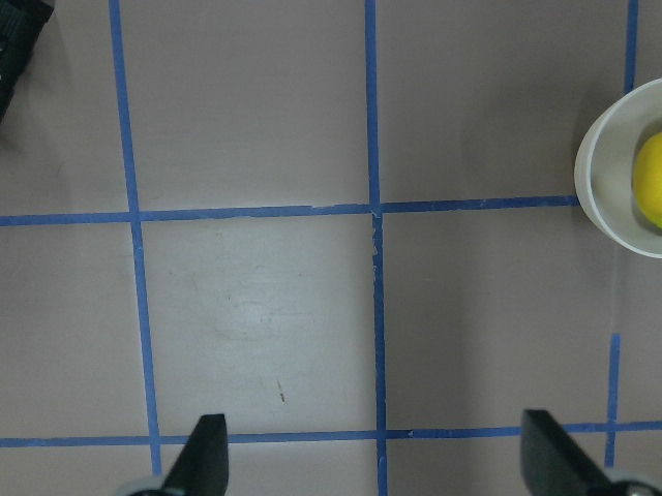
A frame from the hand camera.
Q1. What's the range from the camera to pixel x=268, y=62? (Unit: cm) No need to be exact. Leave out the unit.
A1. 45

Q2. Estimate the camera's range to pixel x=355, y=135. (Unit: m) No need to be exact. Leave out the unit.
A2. 0.46

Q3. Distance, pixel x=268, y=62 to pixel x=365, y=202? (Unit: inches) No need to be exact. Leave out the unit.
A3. 6

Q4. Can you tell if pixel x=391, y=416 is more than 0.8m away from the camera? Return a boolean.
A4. false

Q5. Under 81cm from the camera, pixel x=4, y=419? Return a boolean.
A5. true

